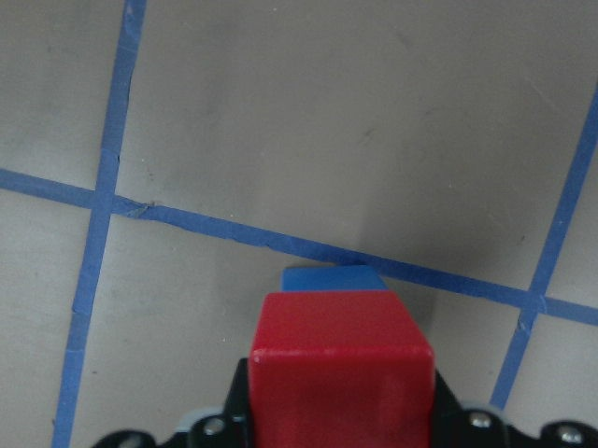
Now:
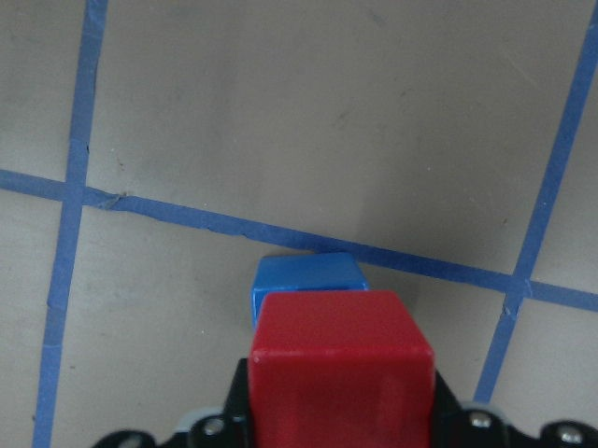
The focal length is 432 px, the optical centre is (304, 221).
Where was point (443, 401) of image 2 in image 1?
on the gripper
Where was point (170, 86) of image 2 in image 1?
[201, 100]
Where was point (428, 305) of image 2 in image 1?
[445, 319]
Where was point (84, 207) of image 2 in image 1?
[113, 215]
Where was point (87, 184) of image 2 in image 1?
[116, 193]
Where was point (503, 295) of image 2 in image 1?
[518, 310]
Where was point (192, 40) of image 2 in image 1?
[225, 56]
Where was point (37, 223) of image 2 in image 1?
[66, 230]
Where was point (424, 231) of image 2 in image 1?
[444, 246]
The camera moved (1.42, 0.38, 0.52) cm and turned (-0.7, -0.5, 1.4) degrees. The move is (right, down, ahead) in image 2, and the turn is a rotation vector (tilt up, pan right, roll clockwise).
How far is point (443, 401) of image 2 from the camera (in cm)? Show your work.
In image 1: it moves with the camera, so can't triangulate
Depth ≈ 12.3 cm
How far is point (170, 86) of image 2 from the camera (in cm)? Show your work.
In image 1: (201, 100)
Lens distortion: small
Corrected for the turn = (201, 100) rotated by (0.7, 0.5, -1.4) degrees = (202, 97)
Parallax in x = 202 - 170 = 32 px
Pixels from centre = 202 - 304 = -102 px
Depth = (focal length * move right - pixels from centre * move ahead) / parallax = (432 * 1.42 - (-102) * 0.52) / 32 = (613.44 - (-53.04)) / 32 = 666.48 / 32 = 20.8 cm
